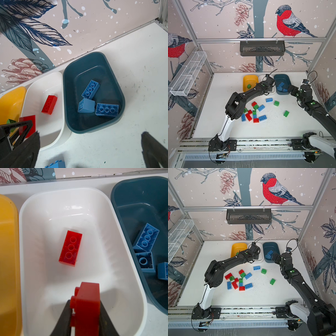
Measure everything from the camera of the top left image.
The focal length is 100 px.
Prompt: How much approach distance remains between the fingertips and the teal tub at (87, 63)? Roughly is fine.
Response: Looks like 0.32 meters.

